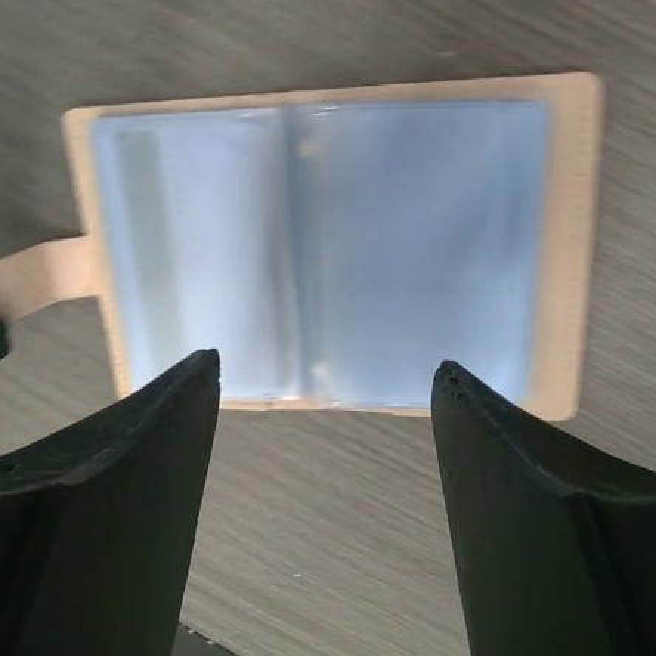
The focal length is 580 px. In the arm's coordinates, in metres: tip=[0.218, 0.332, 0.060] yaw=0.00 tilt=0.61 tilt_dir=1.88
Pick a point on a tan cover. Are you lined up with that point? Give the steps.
Tan cover: pixel (59, 271)
Spot straight below the gripper: (349, 323)
Offset right in the picture: about -0.102 m
Offset up in the picture: about 0.012 m
Picture right, in the arm's axes = (cos(yaw), sin(yaw)) = (cos(0.00), sin(0.00)) = (1.000, 0.000)
Picture up, in the arm's axes = (-sin(yaw), cos(yaw)) = (0.000, 1.000)
Move = offset right * picture right + offset up * picture up = -0.102 * (1.000, 0.000) + 0.012 * (0.000, 1.000) = (-0.102, 0.012) m
New position = tip + move = (0.218, 0.332) + (-0.102, 0.012) = (0.116, 0.344) m
Length of the move = sqrt((-0.102)^2 + 0.012^2) = 0.103 m
Lined up (within 0.02 m)? 0.103 >= 0.02, so no
